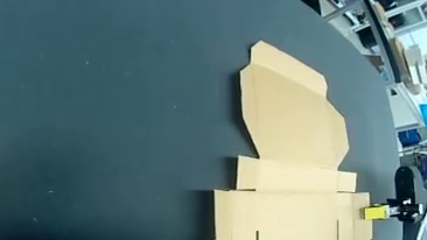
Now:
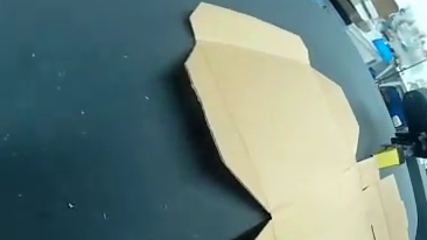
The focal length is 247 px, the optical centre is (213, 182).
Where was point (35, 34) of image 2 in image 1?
[175, 31]
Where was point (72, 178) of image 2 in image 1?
[180, 99]
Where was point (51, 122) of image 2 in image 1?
[177, 75]
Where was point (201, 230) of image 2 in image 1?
[224, 144]
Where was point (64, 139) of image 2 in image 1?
[181, 83]
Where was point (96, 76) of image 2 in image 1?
[199, 63]
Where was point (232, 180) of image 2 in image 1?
[246, 132]
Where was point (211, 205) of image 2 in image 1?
[232, 137]
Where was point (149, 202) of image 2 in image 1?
[207, 122]
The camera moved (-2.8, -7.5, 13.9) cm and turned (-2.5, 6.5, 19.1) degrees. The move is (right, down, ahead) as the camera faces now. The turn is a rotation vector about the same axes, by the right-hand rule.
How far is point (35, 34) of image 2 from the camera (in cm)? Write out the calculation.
Match in image 1: (175, 31)
Lens distortion: too large to triangulate
Depth by eye ≈ 9.4 cm
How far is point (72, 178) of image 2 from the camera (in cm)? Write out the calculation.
Match in image 1: (180, 99)
Lens distortion: too large to triangulate
Depth by eye ≈ 9.6 cm
